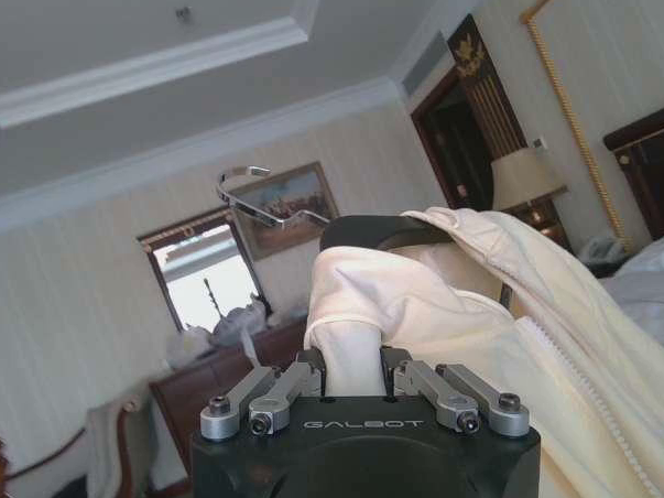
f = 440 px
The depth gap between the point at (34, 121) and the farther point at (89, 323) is 0.79 metres.
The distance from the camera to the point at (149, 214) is 3.38 metres.
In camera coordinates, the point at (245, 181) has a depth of 3.56 metres.
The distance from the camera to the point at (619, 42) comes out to 2.02 metres.
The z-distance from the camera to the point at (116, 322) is 3.23 metres.
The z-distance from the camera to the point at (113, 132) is 2.89 metres.
